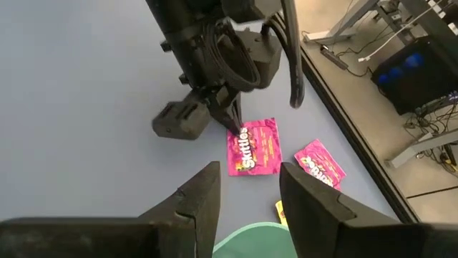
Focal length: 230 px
Q: Let's figure out how wide the magenta packet seen at 253,147 is. Report lengths in m. Return JSON.
A: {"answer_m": 0.071}
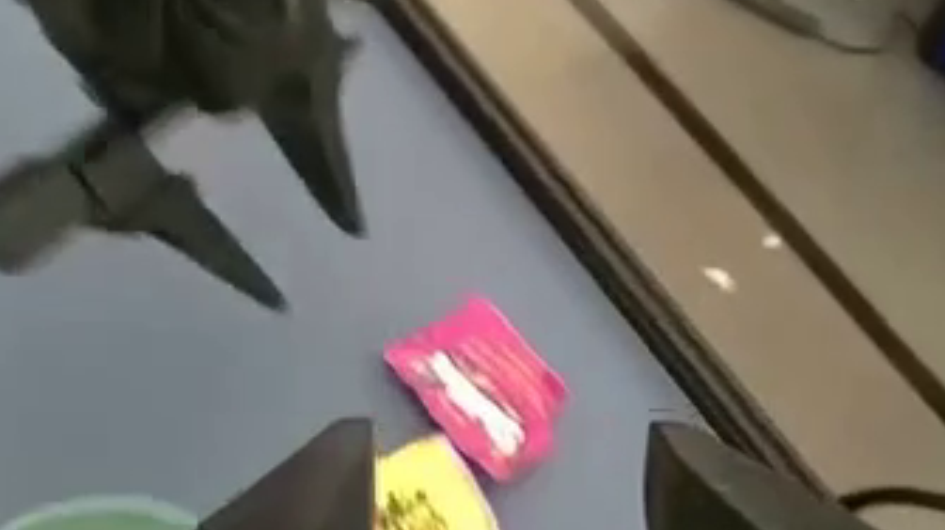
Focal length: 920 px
Q: Let's figure out how wide the magenta square packet is. Report lengths in m. Return JSON.
A: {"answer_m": 0.083}
